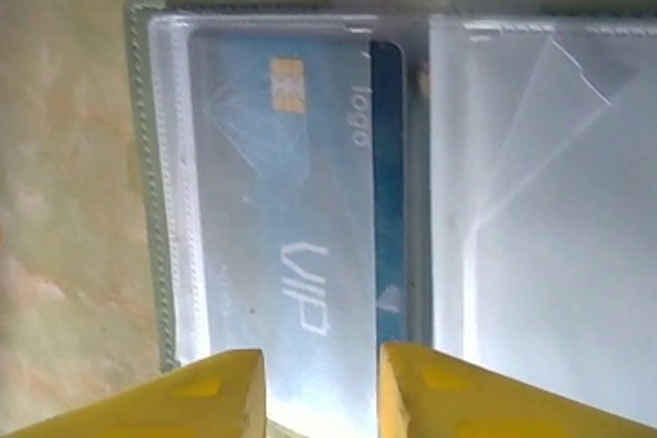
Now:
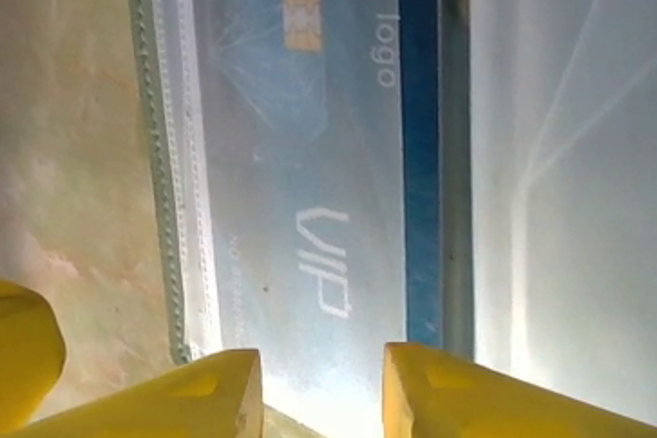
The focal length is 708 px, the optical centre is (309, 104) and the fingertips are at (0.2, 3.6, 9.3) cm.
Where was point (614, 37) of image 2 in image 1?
[542, 119]
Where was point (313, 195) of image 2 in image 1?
[296, 231]
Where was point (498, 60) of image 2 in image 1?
[453, 131]
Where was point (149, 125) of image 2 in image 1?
[143, 167]
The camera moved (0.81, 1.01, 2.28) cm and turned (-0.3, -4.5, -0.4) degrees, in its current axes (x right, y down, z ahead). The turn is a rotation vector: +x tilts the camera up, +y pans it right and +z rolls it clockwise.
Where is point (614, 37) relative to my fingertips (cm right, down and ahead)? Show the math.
Match in image 1: (542, 119)
Lens distortion: small
With the camera's turn undone = (542, 119) rotated by (0.3, 4.5, 0.4) degrees = (605, 118)
Shift in y = 118 − 37 = 81 px
Pixels from centre = 118 − 104 = 14 px
Depth = (focal length × move down − pixels from centre × move ahead) ÷ shift = (708 × 1.01 − 14 × 2.28) ÷ 81 = (715.08 − 31.92) ÷ 81 = 683.16 ÷ 81 = 8.4 cm
Right of the camera = (x − centre x) × depth ÷ focal length = (614 − 309) × 8.4 ÷ 708 = 3.6 cm
Down from the camera = (y − centre y) × depth ÷ focal length = (37 − 104) × 8.4 ÷ 708 = -0.8 cm
From the fingertips = (right, down, depth) − fingertips = (3.6, -0.8, 8.4) − (0.2, 3.6, 9.3) = (3.4, -4.4, -0.9) cm
Between the fingers? no
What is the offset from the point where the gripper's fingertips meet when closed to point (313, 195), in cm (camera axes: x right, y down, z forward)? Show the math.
Match in image 1: (296, 231)
Lens distortion: small
With the camera's turn undone = (296, 231) rotated by (0.3, 4.5, 0.4) degrees = (351, 227)
Shift in x = 351 − 313 = 38 px
Pixels from centre = 351 − 309 = 42 px
Depth = (focal length × move right − pixels from centre × move ahead) ÷ shift = (708 × 0.81 − 42 × 2.28) ÷ 38 = (573.48 − 95.76) ÷ 38 = 477.72 ÷ 38 = 12.6 cm
Right of the camera = (x − centre x) × depth ÷ focal length = (313 − 309) × 12.6 ÷ 708 = 0.1 cm
Down from the camera = (y − centre y) × depth ÷ focal length = (195 − 104) × 12.6 ÷ 708 = 1.6 cm
From the fingertips = (right, down, depth) − fingertips = (0.1, 1.6, 12.6) − (0.2, 3.6, 9.3) = (-0.1, -2.0, 3.3) cm
Between the fingers? no
